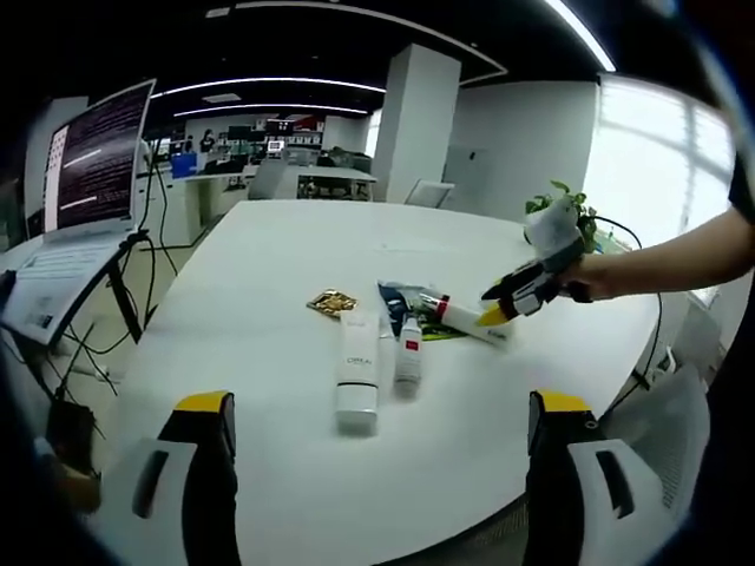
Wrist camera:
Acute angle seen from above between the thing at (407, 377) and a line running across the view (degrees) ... 83
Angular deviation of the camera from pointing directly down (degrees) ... 61
